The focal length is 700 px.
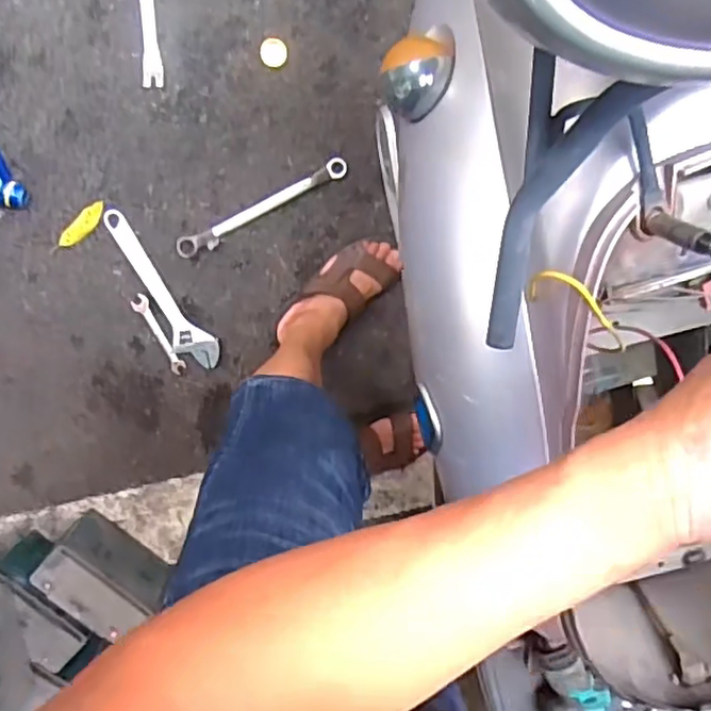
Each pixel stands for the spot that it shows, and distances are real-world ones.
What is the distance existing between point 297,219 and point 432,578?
90.7cm

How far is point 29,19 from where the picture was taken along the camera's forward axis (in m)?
1.054

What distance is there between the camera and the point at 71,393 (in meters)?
1.154

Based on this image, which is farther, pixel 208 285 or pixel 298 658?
pixel 208 285

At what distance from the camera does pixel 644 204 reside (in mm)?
442

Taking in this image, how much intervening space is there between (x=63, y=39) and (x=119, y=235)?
0.991 ft

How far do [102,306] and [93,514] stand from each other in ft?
1.161

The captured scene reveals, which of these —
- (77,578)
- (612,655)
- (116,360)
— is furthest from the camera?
(116,360)

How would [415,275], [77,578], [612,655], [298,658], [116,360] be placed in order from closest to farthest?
1. [298,658]
2. [415,275]
3. [612,655]
4. [77,578]
5. [116,360]

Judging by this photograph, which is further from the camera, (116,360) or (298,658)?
(116,360)

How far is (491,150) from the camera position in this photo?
0.563 meters

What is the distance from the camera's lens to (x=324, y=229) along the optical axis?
113.5cm

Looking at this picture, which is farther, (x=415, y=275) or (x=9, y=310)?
(x=9, y=310)

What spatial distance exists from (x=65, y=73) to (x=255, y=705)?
1069 millimetres

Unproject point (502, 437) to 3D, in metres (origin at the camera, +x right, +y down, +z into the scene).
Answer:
(0.116, 0.065, 0.552)

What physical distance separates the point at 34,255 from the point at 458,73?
0.809 meters

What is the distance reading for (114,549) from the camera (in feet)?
3.815

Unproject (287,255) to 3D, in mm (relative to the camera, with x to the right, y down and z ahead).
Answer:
(-110, -162, 1141)

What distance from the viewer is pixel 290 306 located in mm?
1149

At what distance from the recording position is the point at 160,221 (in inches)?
43.74

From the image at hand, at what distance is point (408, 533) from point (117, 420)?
962 millimetres

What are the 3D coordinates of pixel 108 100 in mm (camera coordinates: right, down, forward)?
(-382, -393, 1079)

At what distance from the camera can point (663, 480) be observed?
0.979 feet
